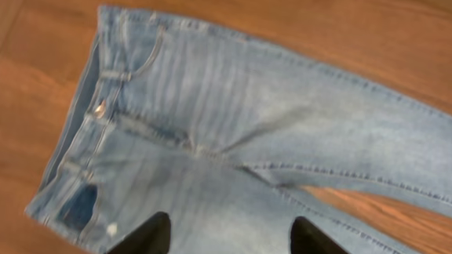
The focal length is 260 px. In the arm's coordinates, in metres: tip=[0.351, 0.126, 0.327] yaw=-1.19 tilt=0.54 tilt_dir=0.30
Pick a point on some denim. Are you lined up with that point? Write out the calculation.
Denim: at (218, 122)
Spot straight below the gripper: (221, 172)
Error right in the image ≈ -0.006 m
Error up in the image ≈ 0.083 m
Image right, in the arm's axes = (cos(yaw), sin(yaw)) = (cos(-1.19), sin(-1.19)) = (0.372, -0.928)
Image up, in the arm's axes = (-sin(yaw), cos(yaw)) = (0.928, 0.372)
Move = error right × image right + error up × image up = -0.006 × (0.372, -0.928) + 0.083 × (0.928, 0.372) = (0.075, 0.036) m
Goal = tip + move = (0.351, 0.126) + (0.075, 0.036) = (0.426, 0.162) m
Length of the move = √(0.075² + 0.036²) = 0.083 m
Lined up (within 0.02 m)? 0.083 ≥ 0.02, so no
